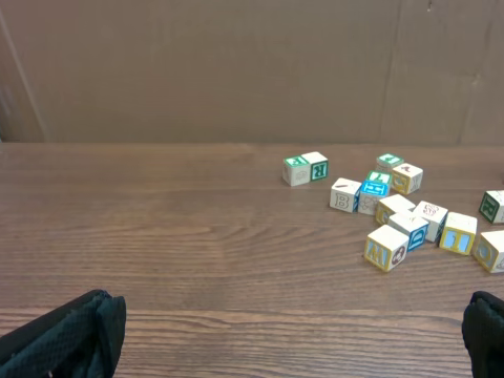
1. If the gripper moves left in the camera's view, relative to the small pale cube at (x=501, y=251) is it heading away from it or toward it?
Away from it
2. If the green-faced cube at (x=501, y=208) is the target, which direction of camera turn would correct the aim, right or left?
Right
